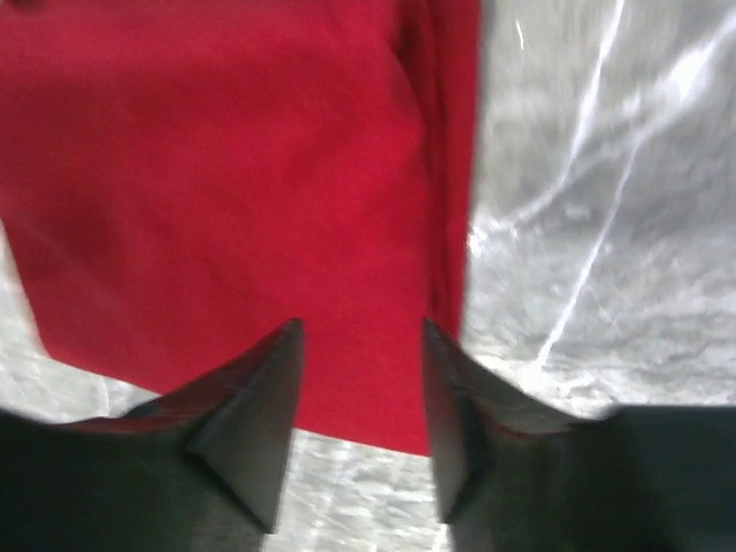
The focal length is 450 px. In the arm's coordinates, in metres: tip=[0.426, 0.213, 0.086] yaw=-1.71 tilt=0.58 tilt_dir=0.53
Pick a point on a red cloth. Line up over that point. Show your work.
Red cloth: pixel (225, 167)
Going straight down, the gripper lands at: (412, 269)
Gap right in the picture ≈ -0.079 m
Gap up in the picture ≈ 0.040 m
Picture right, in the arm's axes = (cos(yaw), sin(yaw)) = (cos(-1.71), sin(-1.71)) = (-0.139, -0.990)
Picture up, in the arm's axes = (-sin(yaw), cos(yaw)) = (0.990, -0.139)
Move = gap right × picture right + gap up × picture up = -0.079 × (-0.139, -0.990) + 0.040 × (0.990, -0.139) = (0.051, 0.073) m
Target = tip + move = (0.426, 0.213) + (0.051, 0.073) = (0.477, 0.286) m
Length of the move = √(0.051² + 0.073²) = 0.089 m
Lined up to begin with (within 0.02 m)? 0.089 ≥ 0.02, so no
